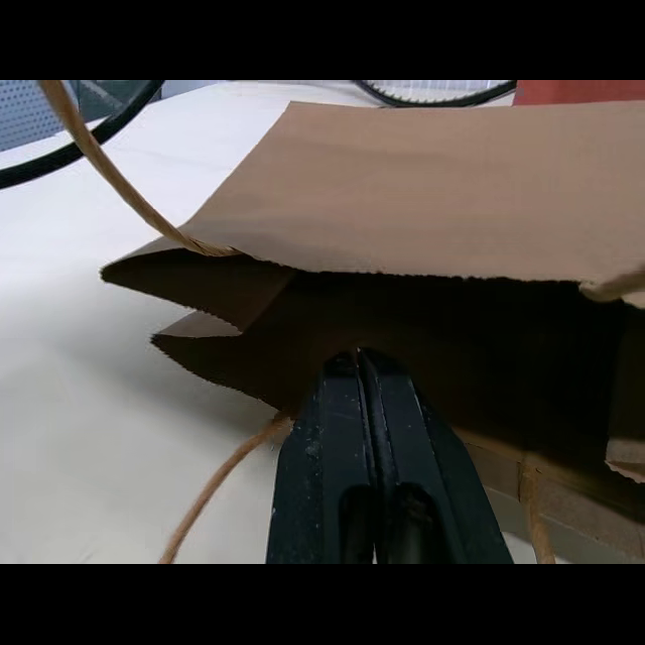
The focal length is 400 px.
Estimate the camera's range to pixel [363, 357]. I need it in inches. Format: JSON {"result_in": 3.4}
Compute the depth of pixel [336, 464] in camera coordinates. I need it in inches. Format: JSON {"result_in": 2.4}
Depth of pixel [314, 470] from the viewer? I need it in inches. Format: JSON {"result_in": 2.4}
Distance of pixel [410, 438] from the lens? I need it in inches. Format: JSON {"result_in": 2.6}
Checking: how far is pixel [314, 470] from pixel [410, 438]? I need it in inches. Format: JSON {"result_in": 0.6}
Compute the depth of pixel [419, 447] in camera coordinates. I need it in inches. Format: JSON {"result_in": 2.5}
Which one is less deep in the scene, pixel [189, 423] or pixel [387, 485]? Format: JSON {"result": "pixel [387, 485]"}
